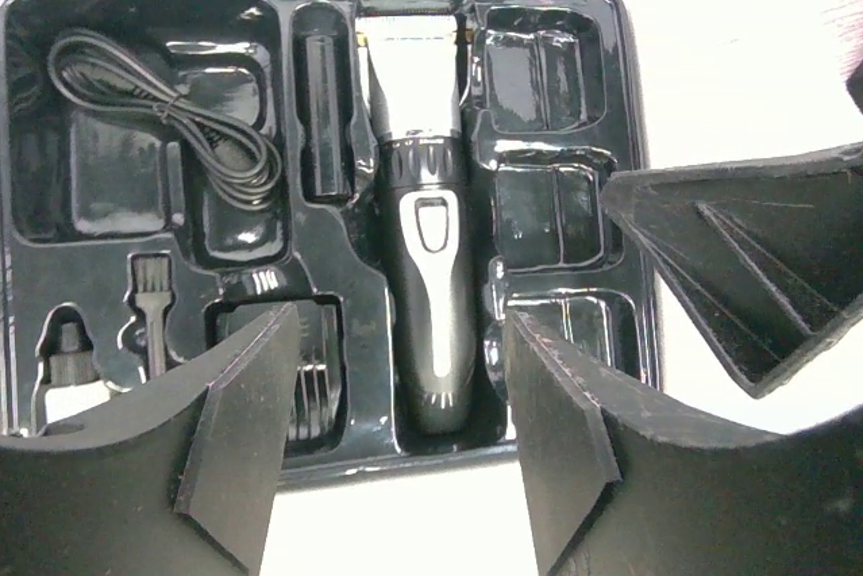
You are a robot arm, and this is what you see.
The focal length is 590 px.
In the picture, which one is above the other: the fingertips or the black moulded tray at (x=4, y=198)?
The black moulded tray at (x=4, y=198).
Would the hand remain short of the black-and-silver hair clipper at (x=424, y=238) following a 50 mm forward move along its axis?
Yes.
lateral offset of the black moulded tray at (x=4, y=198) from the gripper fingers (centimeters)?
Left by 14.2 cm.
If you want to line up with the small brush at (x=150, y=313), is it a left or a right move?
Left.
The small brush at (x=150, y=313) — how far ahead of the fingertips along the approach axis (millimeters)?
Around 40 mm.
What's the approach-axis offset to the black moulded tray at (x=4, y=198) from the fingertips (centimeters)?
Around 6.7 cm.
